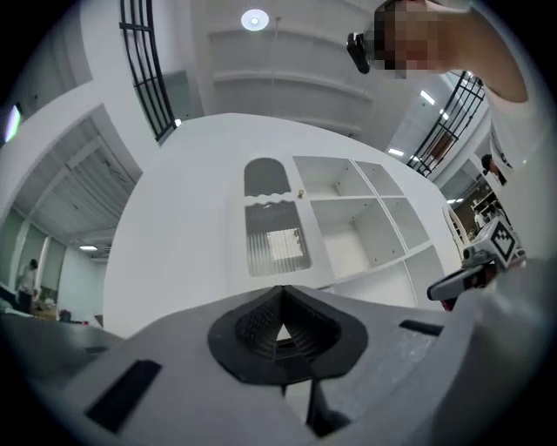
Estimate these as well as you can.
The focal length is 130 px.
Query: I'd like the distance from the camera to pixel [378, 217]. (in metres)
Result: Maybe 0.577 m.
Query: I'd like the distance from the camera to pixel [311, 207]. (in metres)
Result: Maybe 0.476 m.
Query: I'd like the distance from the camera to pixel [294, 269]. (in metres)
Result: Maybe 0.365 m.
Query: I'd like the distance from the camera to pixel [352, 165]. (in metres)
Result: Maybe 0.705 m.
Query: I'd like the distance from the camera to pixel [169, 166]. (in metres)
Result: Maybe 0.930 m.
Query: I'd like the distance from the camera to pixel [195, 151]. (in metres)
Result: Maybe 1.053 m.
